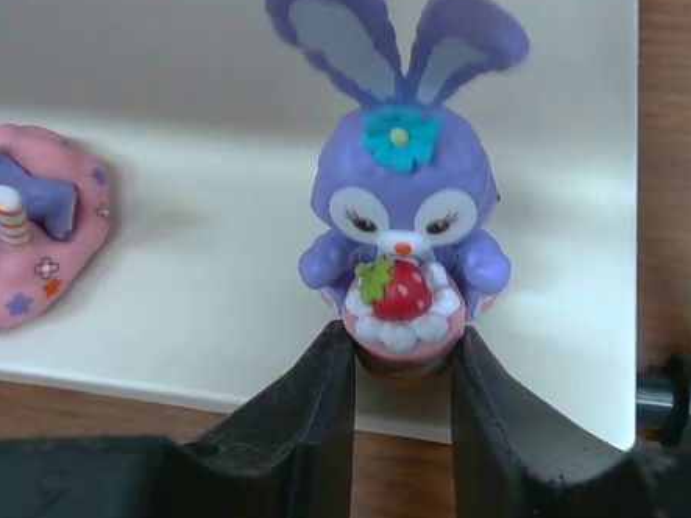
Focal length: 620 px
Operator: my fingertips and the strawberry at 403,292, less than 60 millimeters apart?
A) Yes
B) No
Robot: A
